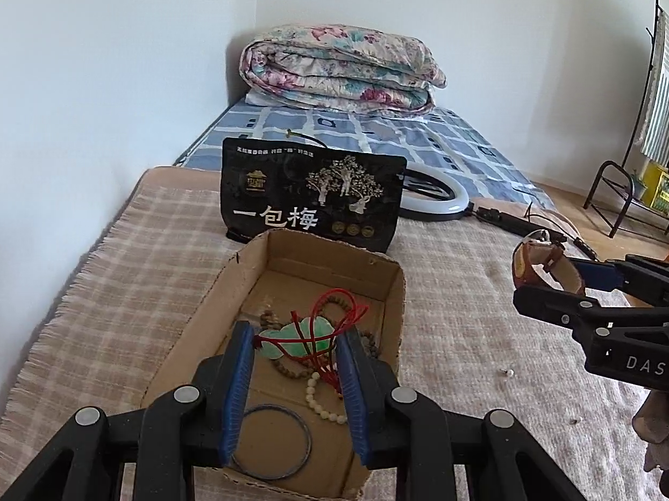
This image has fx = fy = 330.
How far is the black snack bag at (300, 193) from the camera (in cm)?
43.0
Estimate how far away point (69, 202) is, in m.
0.367
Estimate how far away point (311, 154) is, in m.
0.396
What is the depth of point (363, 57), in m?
0.978
